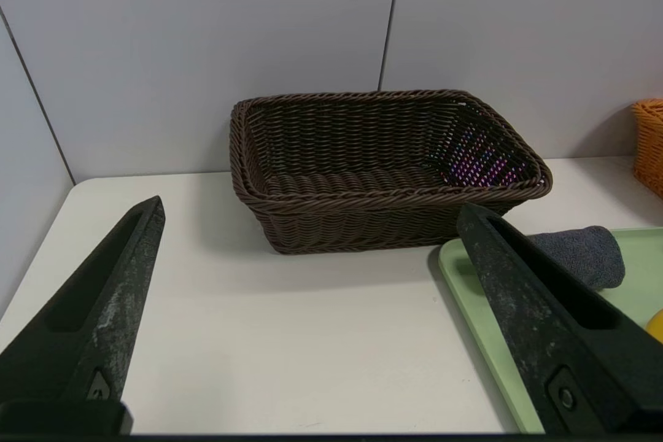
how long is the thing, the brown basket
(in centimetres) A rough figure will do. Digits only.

29

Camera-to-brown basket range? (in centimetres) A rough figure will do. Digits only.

52

